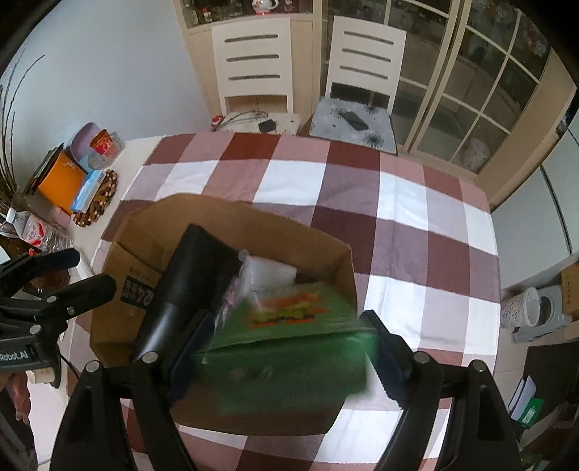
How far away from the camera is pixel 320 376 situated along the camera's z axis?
0.269 ft

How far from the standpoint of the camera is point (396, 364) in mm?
67

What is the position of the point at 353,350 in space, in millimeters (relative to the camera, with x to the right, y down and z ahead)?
(27, 45, 82)

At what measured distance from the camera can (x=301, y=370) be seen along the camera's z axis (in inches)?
3.24

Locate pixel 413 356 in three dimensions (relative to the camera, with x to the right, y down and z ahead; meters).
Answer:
(0.048, 0.044, 0.068)

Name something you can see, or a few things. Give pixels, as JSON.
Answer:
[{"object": "green brick box", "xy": [290, 348]}, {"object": "box wall", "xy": [235, 221]}, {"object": "pouch", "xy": [188, 290]}]

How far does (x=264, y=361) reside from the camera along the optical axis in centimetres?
8.2

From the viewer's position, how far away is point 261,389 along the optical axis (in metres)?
0.08

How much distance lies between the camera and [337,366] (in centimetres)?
8.2

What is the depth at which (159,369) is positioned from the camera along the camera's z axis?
6.4 centimetres

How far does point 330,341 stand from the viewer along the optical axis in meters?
0.08
